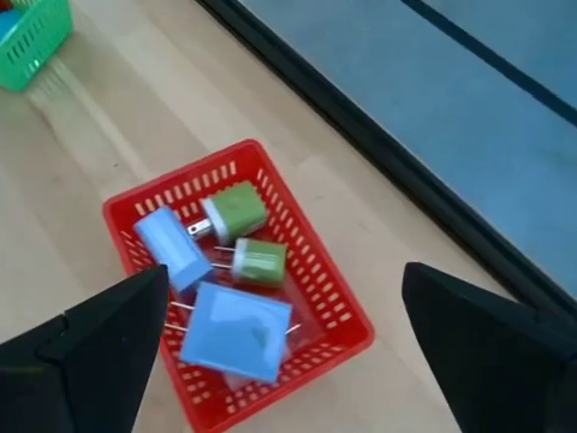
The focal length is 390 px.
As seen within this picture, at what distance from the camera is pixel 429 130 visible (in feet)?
4.624

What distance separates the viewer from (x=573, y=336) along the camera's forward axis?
0.070 meters

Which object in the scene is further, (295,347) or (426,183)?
(426,183)

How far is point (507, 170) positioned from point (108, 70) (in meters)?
1.373

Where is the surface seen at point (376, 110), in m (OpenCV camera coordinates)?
(0.309, -0.377, 1.413)

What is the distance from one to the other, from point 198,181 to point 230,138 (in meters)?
0.079

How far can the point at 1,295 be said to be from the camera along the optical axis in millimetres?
264

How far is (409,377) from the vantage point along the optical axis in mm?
278

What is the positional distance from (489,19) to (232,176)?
1.809 m

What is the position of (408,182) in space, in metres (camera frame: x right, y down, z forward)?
(0.095, -0.028, 0.324)

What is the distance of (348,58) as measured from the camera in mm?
1500

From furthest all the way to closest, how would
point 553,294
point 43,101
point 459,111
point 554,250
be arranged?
point 459,111
point 554,250
point 43,101
point 553,294

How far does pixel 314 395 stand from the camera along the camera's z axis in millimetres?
266

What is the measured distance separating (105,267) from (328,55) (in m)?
1.406

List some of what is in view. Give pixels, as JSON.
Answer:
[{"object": "red mesh basket", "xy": [319, 267]}]

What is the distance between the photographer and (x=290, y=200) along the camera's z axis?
0.255m

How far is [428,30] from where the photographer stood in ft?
5.255

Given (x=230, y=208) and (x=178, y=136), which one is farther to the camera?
(x=178, y=136)
